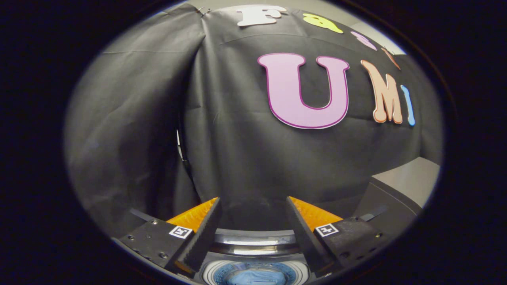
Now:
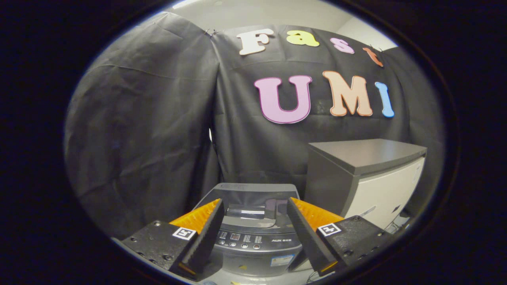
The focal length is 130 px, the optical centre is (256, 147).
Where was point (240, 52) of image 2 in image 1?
[238, 23]
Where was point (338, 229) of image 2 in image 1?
on the gripper
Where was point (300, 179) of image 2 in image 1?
hidden
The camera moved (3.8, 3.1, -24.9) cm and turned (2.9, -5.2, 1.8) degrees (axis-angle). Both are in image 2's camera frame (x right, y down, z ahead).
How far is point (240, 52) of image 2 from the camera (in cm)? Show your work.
Match in image 1: (238, 23)
Lens distortion: too large to triangulate
Depth by eye ≈ 56.7 cm
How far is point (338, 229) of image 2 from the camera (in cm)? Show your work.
Match in image 1: it moves with the camera, so can't triangulate
Depth by eye ≈ 5.9 cm
